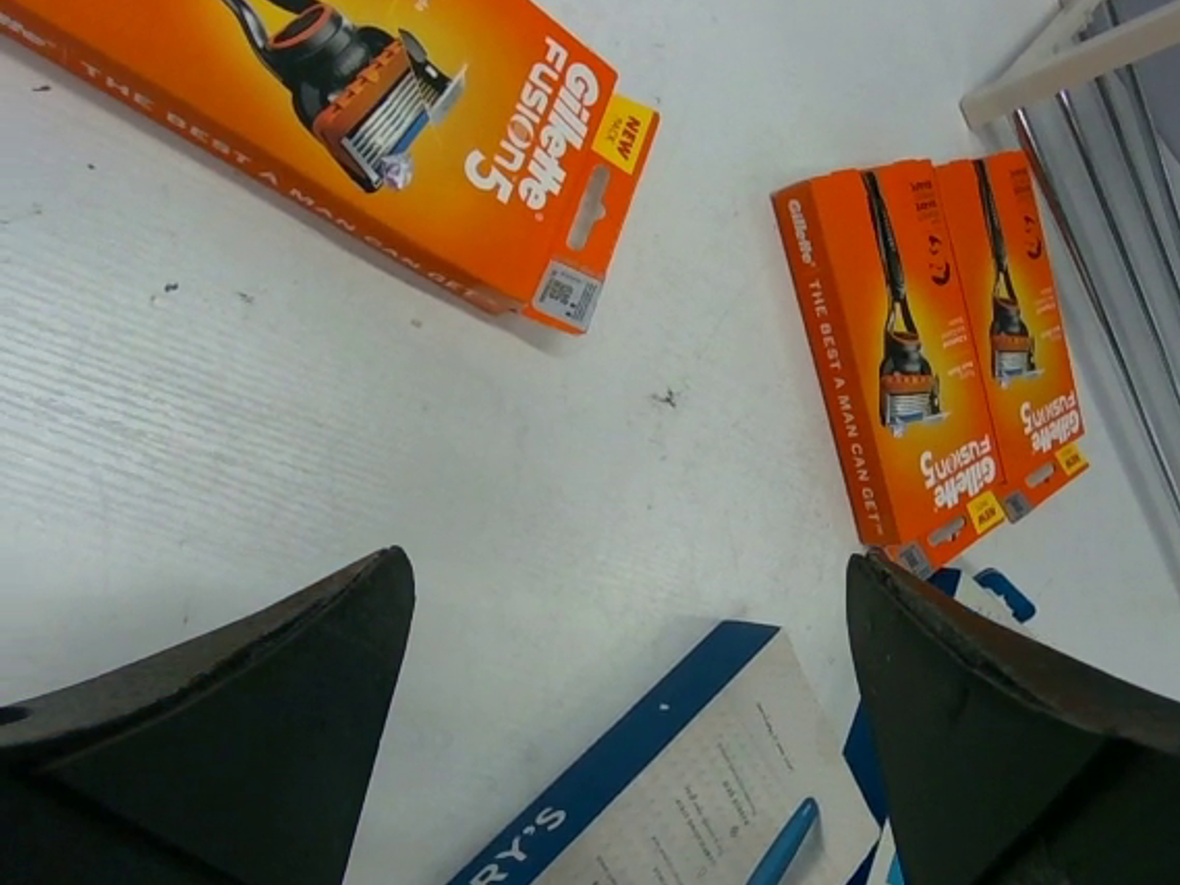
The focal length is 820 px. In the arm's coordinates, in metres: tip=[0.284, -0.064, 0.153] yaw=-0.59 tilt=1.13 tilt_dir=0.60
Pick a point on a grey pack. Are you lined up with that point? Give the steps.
Grey pack: pixel (664, 836)
Where the gripper would land if it went straight down: (374, 562)
Gap right in the image ≈ 0.095 m
Gap up in the image ≈ -0.093 m
Image right, in the arm's axes = (cos(yaw), sin(yaw)) = (cos(-0.59), sin(-0.59)) = (0.831, -0.556)
Image up, in the arm's axes = (-sin(yaw), cos(yaw)) = (0.556, 0.831)
Move = gap right × image right + gap up × image up = 0.095 × (0.831, -0.556) + (-0.093) × (0.556, 0.831) = (0.027, -0.130) m
Target = tip + move = (0.284, -0.064) + (0.027, -0.130) = (0.311, -0.194) m
Length of the move = √(0.027² + (-0.130)²) = 0.133 m
Lined up (within 0.02 m)? 0.133 ≥ 0.02, so no
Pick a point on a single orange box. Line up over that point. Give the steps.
Single orange box: pixel (353, 90)
Where the gripper would land if it went straight down: (374, 562)
Gap right in the image ≈ -0.024 m
Gap up in the image ≈ 0.137 m
Image right, in the arm's axes = (cos(yaw), sin(yaw)) = (cos(-0.59), sin(-0.59)) = (0.831, -0.556)
Image up, in the arm's axes = (-sin(yaw), cos(yaw)) = (0.556, 0.831)
Move = gap right × image right + gap up × image up = -0.024 × (0.831, -0.556) + 0.137 × (0.556, 0.831) = (0.056, 0.127) m
Target = tip + move = (0.284, -0.064) + (0.056, 0.127) = (0.340, 0.063) m
Length of the move = √(0.056² + 0.127²) = 0.139 m
Already lined up (within 0.02 m)? 0.139 ≥ 0.02, so no
